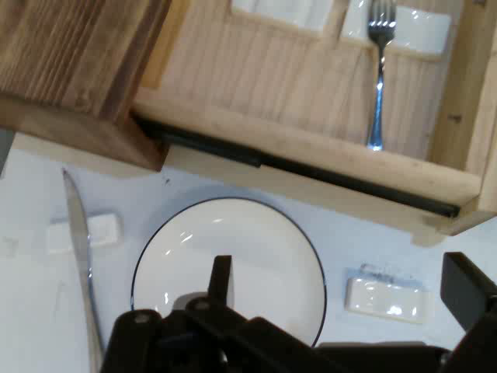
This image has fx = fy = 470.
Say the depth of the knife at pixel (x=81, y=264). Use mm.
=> Somewhere near 484 millimeters.
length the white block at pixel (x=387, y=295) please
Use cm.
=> Probably 7.3 centimeters.
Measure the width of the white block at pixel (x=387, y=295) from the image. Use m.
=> My estimate is 0.031 meters.
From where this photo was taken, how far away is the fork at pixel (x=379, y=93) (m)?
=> The fork at pixel (x=379, y=93) sits about 0.474 meters away.
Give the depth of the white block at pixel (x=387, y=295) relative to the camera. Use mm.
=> Its depth is about 440 millimeters.
